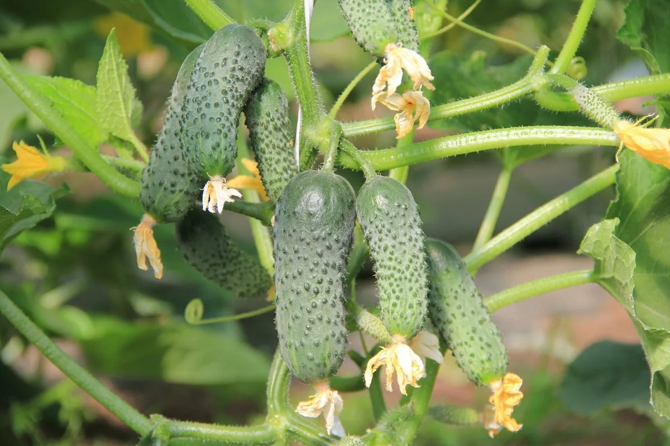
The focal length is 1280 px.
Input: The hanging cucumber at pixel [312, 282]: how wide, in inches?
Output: around 1.1 in
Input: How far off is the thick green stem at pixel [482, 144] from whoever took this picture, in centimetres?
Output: around 59.2 cm
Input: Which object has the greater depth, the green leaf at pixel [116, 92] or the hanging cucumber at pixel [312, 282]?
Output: the green leaf
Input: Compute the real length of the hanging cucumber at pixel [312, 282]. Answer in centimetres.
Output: around 11.1 cm
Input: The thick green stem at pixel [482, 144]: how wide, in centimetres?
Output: around 0.8 cm
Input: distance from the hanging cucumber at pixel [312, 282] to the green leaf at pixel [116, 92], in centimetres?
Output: around 19.0 cm
